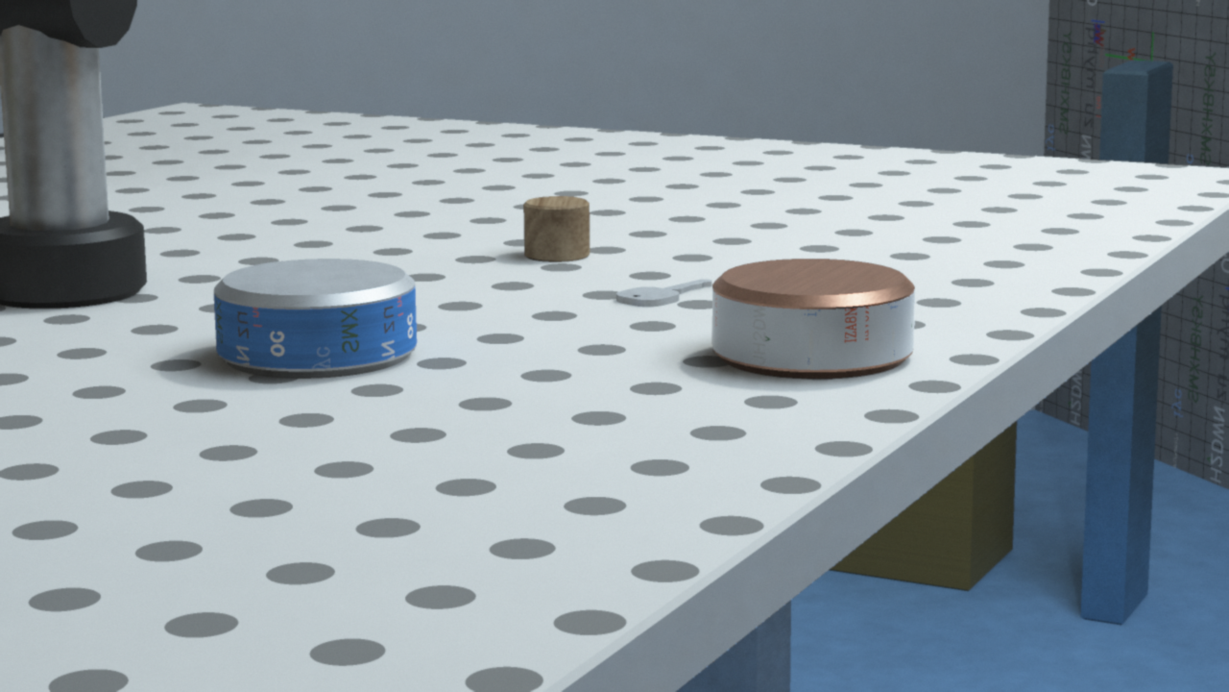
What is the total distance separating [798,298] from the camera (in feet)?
3.051

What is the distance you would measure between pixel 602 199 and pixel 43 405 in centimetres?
51.7

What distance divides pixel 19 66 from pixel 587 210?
292 mm

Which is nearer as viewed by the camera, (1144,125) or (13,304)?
(13,304)

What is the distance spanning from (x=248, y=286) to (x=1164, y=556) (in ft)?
8.882

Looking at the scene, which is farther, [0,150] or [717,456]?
[0,150]

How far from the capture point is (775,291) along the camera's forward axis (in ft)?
3.075

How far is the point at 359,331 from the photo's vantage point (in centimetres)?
94.4

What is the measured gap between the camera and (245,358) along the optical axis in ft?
3.112

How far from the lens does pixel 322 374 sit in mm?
944

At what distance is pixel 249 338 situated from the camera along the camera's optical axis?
0.945 metres

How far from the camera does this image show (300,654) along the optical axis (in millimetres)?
640

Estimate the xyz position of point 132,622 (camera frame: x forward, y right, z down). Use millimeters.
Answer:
(667, -140, 80)

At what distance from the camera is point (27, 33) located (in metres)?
1.063

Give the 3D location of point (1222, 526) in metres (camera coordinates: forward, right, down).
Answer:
(3.594, 0.952, 0.282)

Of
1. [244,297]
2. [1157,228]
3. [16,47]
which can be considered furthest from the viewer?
[1157,228]

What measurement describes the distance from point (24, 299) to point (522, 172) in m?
0.454

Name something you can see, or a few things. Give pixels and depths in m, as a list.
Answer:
- key (658, 293): 1.086 m
